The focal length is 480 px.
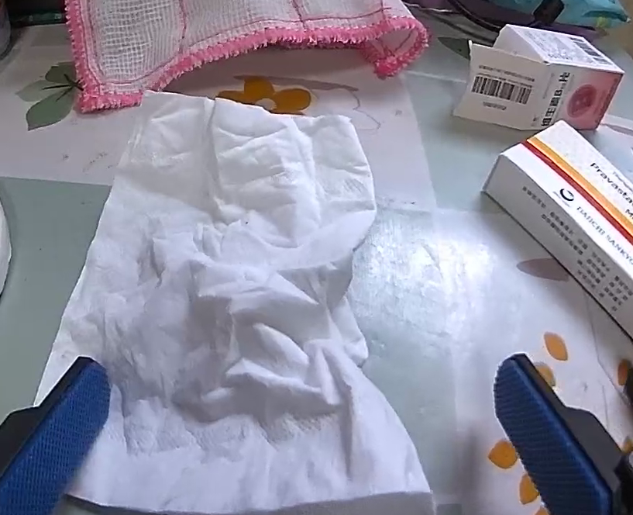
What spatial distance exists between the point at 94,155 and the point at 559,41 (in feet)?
0.722

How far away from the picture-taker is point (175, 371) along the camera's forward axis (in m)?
0.106

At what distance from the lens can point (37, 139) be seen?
0.544 ft

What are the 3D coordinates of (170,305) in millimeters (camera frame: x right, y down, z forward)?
(-35, 12, 110)

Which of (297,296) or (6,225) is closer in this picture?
(297,296)

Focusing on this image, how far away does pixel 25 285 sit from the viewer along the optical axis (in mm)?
128

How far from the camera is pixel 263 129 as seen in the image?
0.140 m

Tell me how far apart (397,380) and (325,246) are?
4.1 centimetres

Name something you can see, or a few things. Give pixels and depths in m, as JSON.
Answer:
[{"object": "bench", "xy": [428, 266], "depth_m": 0.152}, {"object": "crumpled white tissue", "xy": [242, 328], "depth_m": 0.104}]

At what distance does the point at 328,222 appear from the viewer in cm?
13.2

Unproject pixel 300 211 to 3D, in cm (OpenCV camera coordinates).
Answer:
(-0.4, -1.3, 13.0)

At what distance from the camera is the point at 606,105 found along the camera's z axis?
20.7cm

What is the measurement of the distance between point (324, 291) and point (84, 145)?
0.117m

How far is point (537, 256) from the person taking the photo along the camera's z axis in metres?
0.160

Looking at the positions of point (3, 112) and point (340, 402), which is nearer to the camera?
point (340, 402)

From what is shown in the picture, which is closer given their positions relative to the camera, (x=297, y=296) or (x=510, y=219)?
(x=297, y=296)

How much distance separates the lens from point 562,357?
0.444 ft

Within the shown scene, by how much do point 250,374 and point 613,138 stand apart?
9.11 inches
